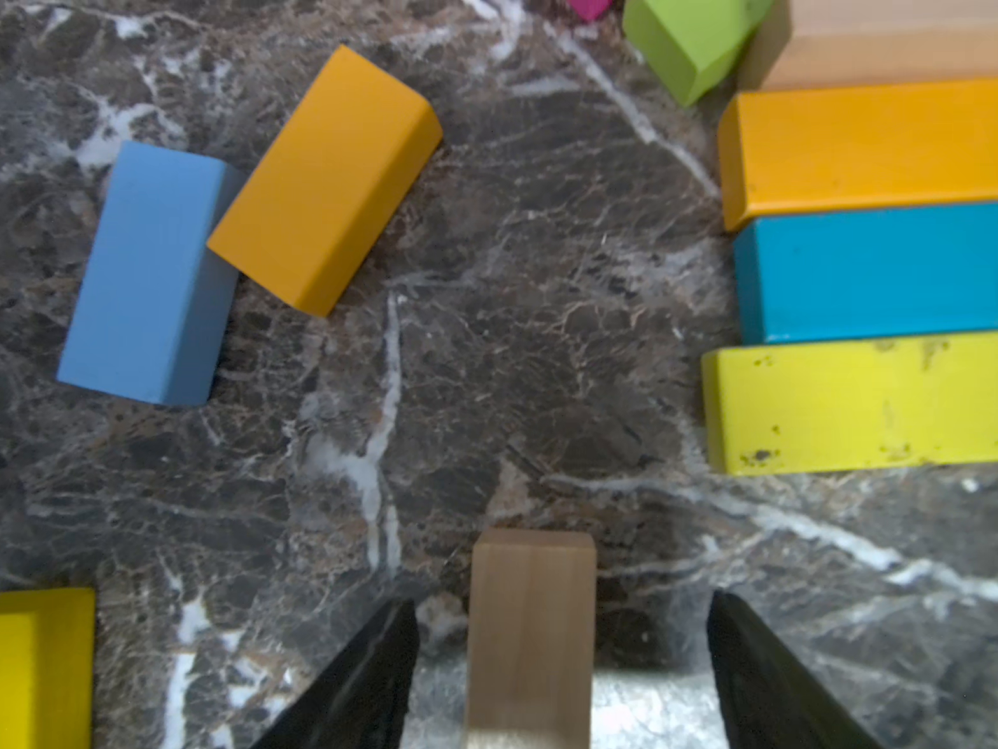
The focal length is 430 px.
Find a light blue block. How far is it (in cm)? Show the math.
Pixel: (147, 279)
Opposite edges: (129, 397), (191, 153)
Apparent size = √((191 − 129)² + (397 − 153)²) = 252 px
Actual size ≈ 6.0 cm
Distance from the camera = focal length × actual size / apparent size = 430 × 6.0 / 252 = 10.2 cm
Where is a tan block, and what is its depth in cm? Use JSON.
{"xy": [530, 649], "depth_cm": 9.8}
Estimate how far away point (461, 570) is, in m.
0.114
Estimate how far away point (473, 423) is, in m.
0.117
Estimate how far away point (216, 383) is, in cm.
12.0
